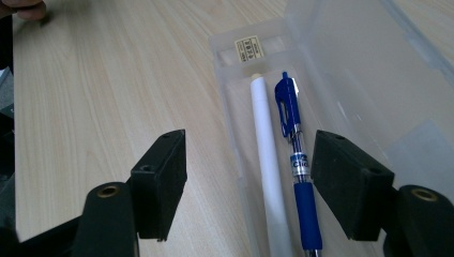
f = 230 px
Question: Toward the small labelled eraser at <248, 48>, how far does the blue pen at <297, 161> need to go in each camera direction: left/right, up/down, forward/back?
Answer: 2.7 centimeters to the left; 9.4 centimeters up; 5.4 centimeters forward

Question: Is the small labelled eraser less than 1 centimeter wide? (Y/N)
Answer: N

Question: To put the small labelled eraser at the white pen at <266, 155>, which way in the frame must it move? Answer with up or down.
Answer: down

